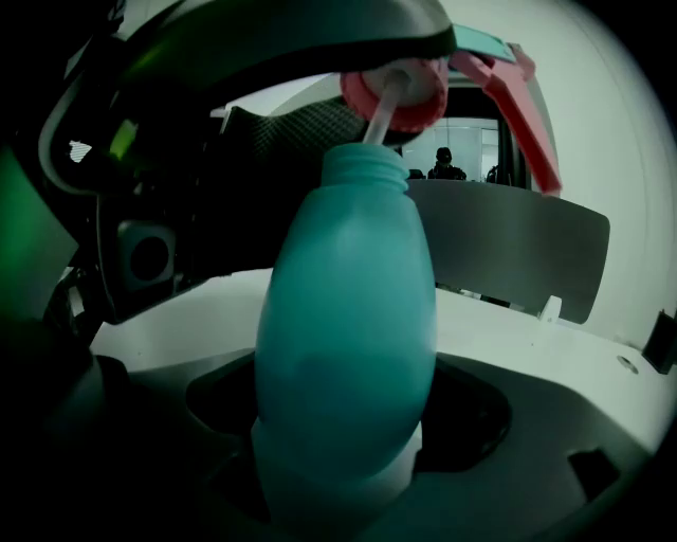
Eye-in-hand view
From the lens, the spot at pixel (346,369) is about 1.9 inches away.
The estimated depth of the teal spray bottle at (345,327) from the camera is 1.9 inches.
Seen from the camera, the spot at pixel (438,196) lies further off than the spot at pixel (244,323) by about 4.4 inches.
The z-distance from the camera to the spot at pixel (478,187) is 9.4 inches.
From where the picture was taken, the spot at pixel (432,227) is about 12.7 inches away.
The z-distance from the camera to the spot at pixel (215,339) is 5.8 inches.
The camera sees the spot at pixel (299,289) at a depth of 2.1 inches.
